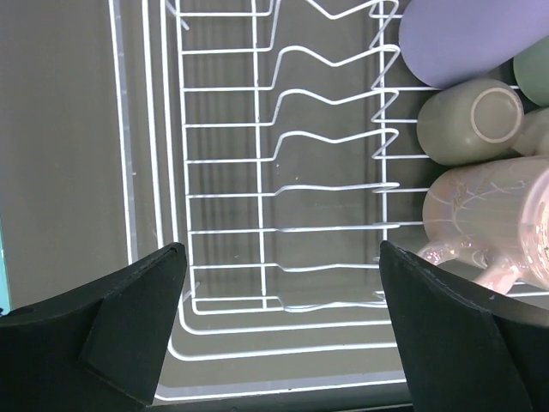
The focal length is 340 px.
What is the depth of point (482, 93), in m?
0.237
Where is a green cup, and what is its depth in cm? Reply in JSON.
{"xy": [536, 68], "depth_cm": 27.6}
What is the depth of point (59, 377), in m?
0.068
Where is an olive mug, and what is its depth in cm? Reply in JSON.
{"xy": [467, 124], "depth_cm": 23.8}
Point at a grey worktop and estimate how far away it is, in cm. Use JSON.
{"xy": [60, 172], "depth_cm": 29.6}
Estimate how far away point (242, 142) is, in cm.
30.3
